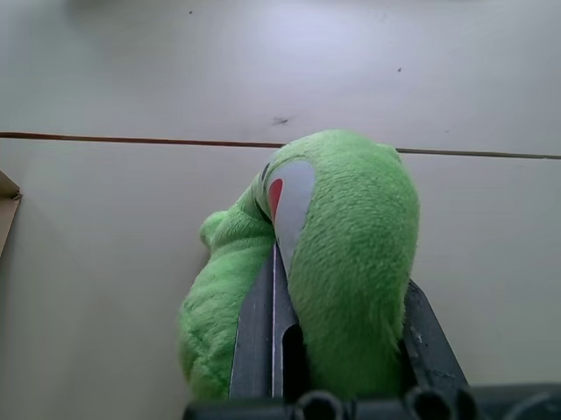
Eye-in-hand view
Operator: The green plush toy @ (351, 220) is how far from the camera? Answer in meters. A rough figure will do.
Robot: 0.06 m
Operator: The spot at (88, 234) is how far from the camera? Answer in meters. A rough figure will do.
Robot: 0.15 m
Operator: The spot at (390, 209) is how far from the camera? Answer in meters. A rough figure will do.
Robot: 0.06 m
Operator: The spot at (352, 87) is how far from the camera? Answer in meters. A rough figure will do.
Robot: 0.19 m
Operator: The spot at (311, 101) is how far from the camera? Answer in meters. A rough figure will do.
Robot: 0.18 m
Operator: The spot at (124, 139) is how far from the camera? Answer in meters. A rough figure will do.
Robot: 0.17 m
